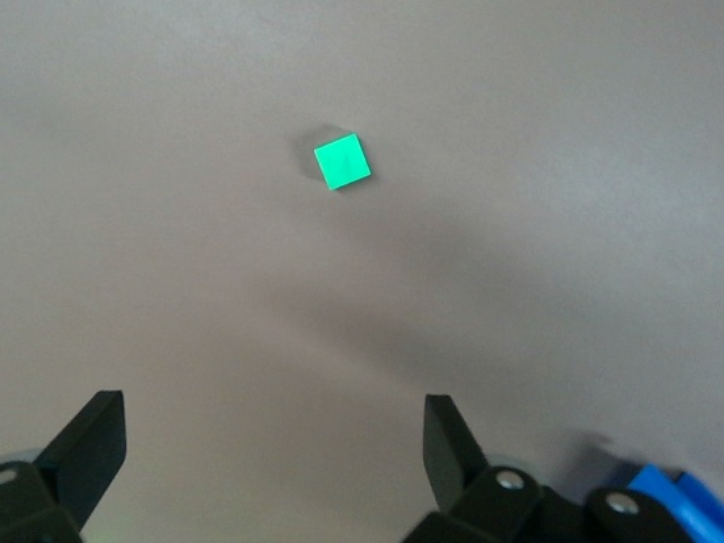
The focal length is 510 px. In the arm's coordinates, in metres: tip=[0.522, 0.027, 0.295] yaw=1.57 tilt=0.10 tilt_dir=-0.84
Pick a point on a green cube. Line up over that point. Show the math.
Green cube: at (343, 162)
Spot straight below the gripper: (320, 253)
Error right in the image ≈ 0.022 m
Error up in the image ≈ 0.079 m
Image right, in the arm's axes = (cos(yaw), sin(yaw)) = (cos(1.57), sin(1.57)) = (0.001, 1.000)
Image up, in the arm's axes = (-sin(yaw), cos(yaw)) = (-1.000, 0.001)
Move = error right × image right + error up × image up = 0.022 × (0.001, 1.000) + 0.079 × (-1.000, 0.001) = (-0.079, 0.022) m
Goal = tip + move = (0.522, 0.027) + (-0.079, 0.022) = (0.443, 0.049) m
Distance to move = √((-0.079)² + 0.022²) = 0.082 m
Lined up before the move (within 0.02 m)? 0.082 ≥ 0.02, so no
